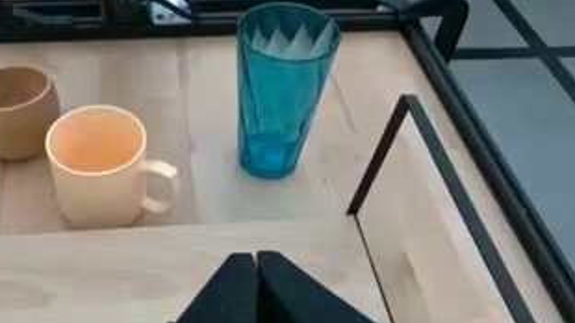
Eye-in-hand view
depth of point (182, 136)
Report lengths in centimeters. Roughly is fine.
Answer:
64
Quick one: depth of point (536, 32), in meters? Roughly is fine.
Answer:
2.46
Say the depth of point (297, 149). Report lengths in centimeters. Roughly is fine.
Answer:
59
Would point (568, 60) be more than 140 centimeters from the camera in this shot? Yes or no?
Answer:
Yes.
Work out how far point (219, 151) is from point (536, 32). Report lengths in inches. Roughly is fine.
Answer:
84
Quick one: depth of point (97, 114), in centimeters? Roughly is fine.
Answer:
52
